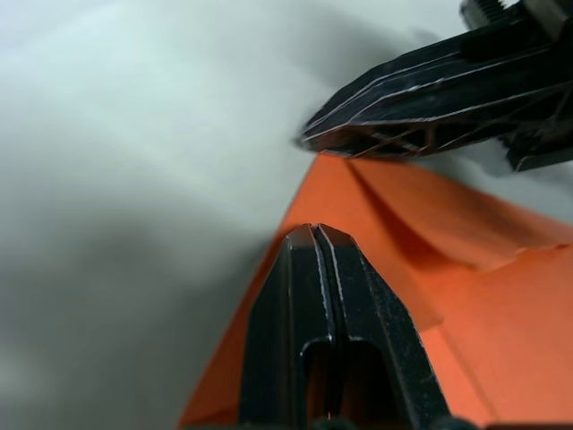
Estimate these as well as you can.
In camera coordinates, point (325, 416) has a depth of 6.4 cm.
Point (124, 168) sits 10.1 cm from the camera.
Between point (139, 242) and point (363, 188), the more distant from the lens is point (363, 188).
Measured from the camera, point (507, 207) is 12.8 cm away.
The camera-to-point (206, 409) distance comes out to 7.5 cm.
